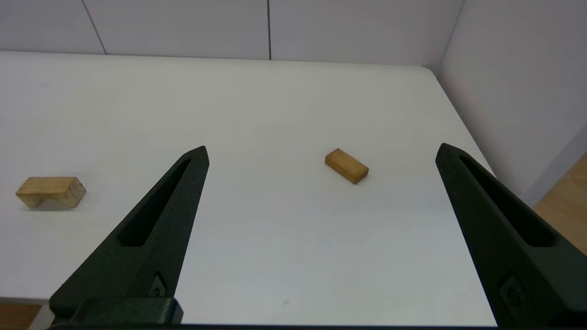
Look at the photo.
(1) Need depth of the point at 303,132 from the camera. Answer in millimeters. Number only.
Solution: 479
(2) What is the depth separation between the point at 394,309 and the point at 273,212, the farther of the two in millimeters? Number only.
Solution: 84
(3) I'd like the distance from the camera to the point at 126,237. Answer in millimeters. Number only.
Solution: 81
